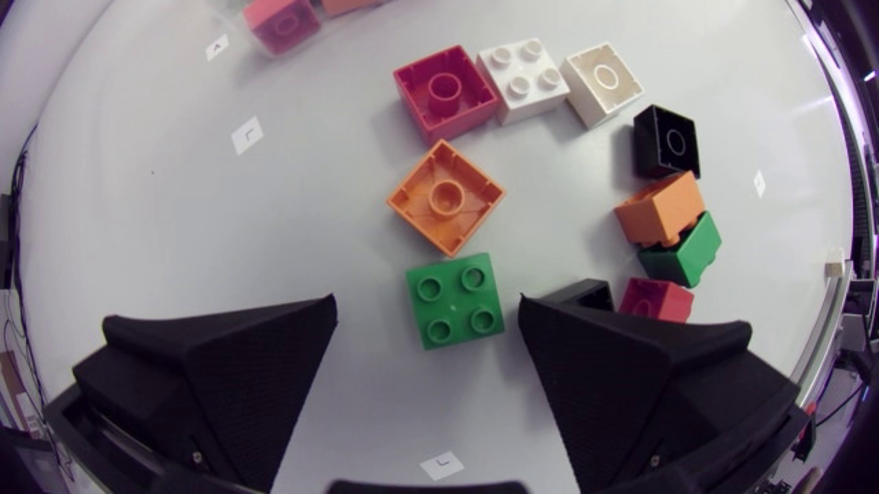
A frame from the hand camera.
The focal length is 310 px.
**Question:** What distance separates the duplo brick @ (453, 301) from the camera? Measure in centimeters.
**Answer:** ~11 cm

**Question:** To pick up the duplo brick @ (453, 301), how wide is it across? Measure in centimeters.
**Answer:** ~3 cm

